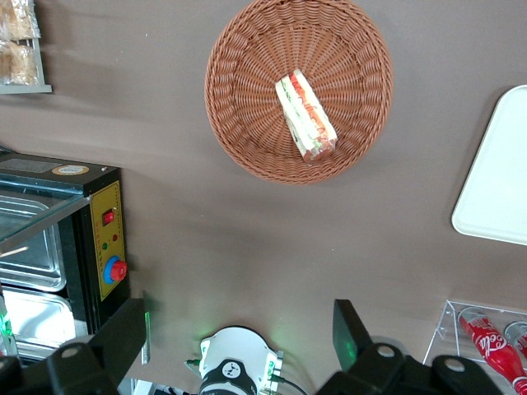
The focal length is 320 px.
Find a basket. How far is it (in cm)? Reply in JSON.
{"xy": [248, 123], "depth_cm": 56.8}
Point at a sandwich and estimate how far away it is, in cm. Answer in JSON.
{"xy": [306, 115], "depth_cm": 47.0}
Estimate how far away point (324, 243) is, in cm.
64.9
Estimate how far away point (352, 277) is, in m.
0.67
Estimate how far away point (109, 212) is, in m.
0.62
